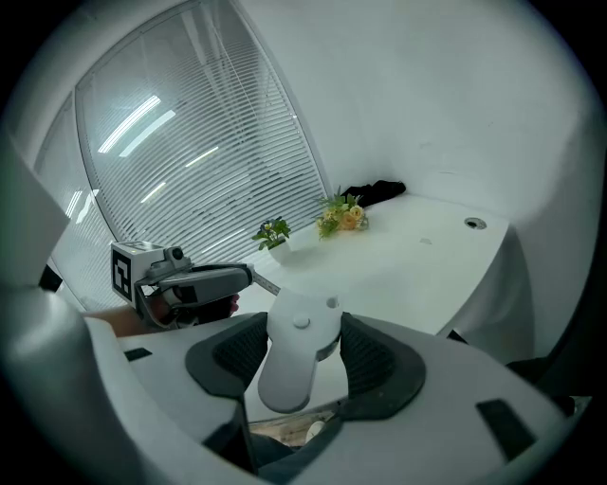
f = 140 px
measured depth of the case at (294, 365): 6.7 centimeters
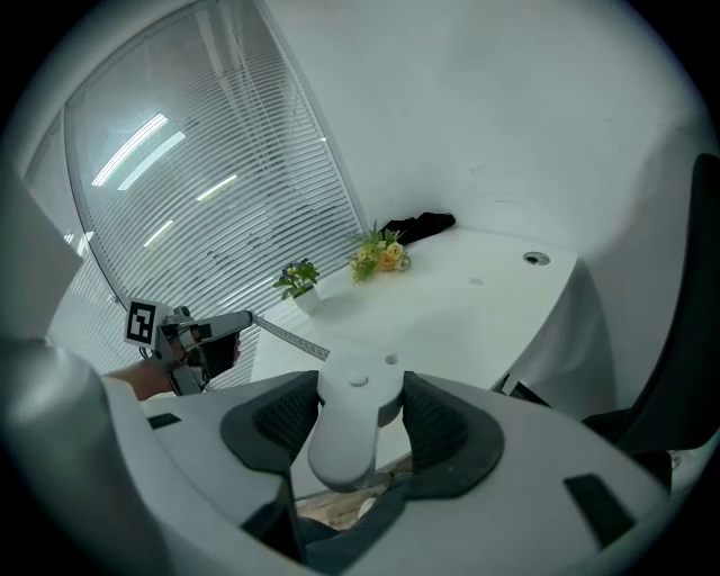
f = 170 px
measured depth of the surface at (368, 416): 7.4 centimeters
